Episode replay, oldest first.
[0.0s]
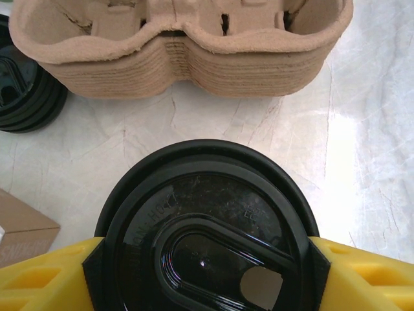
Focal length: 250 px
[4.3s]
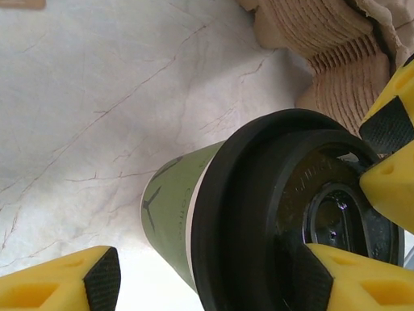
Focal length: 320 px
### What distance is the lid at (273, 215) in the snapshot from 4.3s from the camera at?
0.087 meters

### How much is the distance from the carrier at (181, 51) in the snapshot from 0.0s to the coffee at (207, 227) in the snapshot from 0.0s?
0.125 meters

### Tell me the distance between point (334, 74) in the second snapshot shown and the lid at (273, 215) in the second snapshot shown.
0.150 meters

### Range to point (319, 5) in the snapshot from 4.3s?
0.169 meters

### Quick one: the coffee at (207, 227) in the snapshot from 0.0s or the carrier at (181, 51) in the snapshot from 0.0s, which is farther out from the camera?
the carrier

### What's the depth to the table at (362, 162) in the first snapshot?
0.216 meters

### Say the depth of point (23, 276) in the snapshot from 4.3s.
0.071 meters

